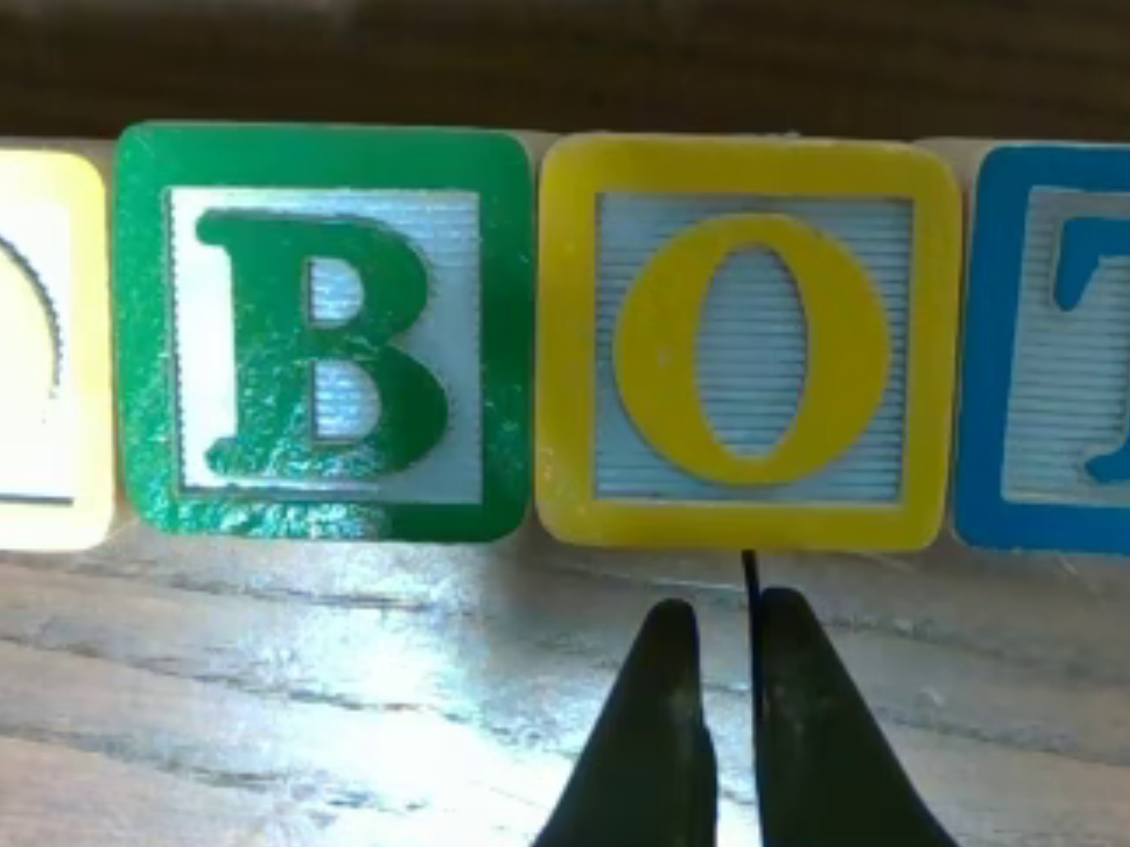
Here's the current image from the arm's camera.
Is the green cube @ (320, 243) neither right of the centre nor in the exact middle of the photo?
Answer:
Yes.
Swinging the camera right or left would put the green cube @ (320, 243) farther from the centre of view. Which is it?
Answer:
Right.
Relative to the block @ (750, 253), is the camera's pointing error a rightward one?
Answer:
No.
Would cropping away the right half of the photo leave the block @ (750, 253) in it?
Answer:
No.
